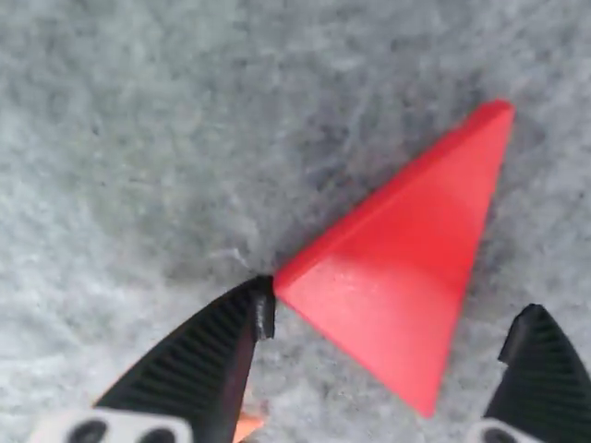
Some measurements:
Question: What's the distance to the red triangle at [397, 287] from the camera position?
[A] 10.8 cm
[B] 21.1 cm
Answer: [A]

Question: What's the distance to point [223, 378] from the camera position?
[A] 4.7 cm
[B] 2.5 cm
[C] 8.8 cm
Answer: [C]

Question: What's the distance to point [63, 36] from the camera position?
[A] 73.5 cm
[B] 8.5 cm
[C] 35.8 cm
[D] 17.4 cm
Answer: [B]

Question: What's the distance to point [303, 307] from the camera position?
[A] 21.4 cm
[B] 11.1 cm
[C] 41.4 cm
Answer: [B]

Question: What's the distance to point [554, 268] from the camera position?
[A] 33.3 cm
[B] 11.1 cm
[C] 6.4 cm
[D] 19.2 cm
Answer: [B]

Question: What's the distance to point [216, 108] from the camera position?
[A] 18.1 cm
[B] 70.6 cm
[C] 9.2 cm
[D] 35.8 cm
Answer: [C]

